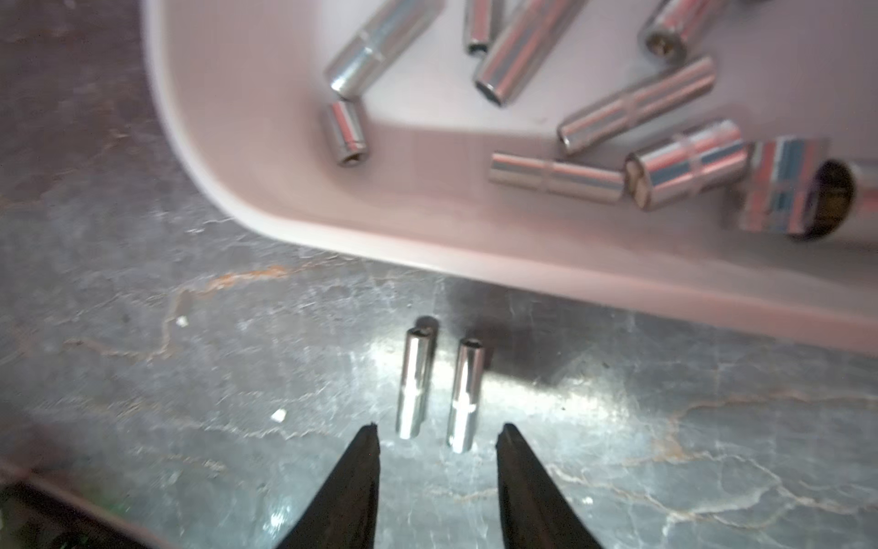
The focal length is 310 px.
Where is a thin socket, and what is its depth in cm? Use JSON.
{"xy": [556, 178], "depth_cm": 11.5}
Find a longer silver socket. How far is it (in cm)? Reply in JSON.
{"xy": [669, 90], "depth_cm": 10.3}
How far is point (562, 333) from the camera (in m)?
0.131
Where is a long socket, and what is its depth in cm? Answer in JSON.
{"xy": [471, 353], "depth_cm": 13.4}
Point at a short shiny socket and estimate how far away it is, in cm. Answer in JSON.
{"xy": [699, 161], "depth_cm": 9.6}
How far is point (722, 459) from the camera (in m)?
0.121
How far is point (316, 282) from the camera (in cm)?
16.1
